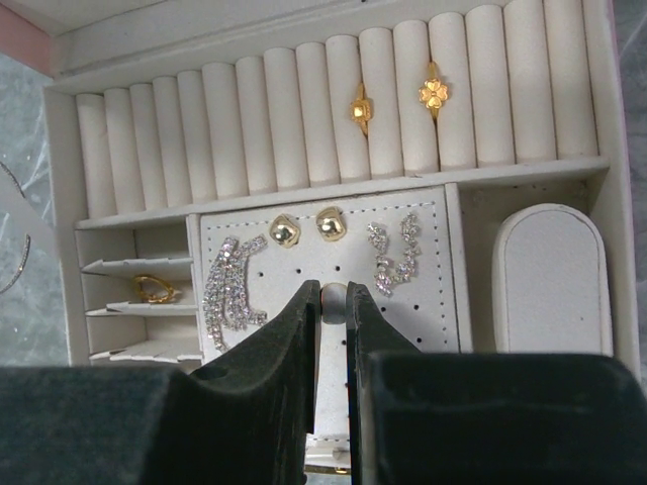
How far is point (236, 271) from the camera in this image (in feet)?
0.595

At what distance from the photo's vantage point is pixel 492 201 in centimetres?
15.9

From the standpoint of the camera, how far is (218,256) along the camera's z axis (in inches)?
7.22

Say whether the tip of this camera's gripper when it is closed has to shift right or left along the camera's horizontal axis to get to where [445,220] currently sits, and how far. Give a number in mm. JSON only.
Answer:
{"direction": "right", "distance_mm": 39}

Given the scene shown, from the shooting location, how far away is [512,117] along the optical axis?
0.152m

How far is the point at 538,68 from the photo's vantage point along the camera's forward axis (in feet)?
0.478

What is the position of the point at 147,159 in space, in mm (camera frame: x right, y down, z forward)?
(-80, -38, 204)

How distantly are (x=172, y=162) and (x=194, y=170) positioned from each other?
0.012 m

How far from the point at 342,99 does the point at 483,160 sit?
59 mm

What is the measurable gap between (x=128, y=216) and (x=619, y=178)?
0.189 m

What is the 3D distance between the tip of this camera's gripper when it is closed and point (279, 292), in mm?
34

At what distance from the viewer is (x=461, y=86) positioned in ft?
0.508

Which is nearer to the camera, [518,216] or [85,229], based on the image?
[518,216]

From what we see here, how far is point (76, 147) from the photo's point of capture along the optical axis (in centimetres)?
21.0

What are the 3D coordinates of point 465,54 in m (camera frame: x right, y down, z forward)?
(0.052, -0.068, 0.155)

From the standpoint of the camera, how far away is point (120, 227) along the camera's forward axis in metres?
0.209

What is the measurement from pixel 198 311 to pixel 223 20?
0.117 meters

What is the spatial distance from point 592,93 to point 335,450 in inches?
6.22

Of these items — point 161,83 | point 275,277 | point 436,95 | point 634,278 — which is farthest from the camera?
point 161,83

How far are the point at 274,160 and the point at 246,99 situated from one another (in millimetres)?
28

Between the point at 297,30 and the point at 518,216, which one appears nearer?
the point at 518,216

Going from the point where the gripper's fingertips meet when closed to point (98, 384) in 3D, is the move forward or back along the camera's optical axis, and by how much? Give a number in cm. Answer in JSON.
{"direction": "back", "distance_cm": 11.5}

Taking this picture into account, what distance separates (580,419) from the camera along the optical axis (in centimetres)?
3.0

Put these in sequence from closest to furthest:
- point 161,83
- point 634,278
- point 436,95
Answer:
point 634,278, point 436,95, point 161,83

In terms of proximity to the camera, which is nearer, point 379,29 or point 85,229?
point 379,29

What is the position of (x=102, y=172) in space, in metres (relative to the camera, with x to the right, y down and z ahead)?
(-0.102, -0.033, 0.209)

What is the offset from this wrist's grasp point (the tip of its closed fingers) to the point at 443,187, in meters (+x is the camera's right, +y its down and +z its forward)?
(0.038, -0.038, 0.005)
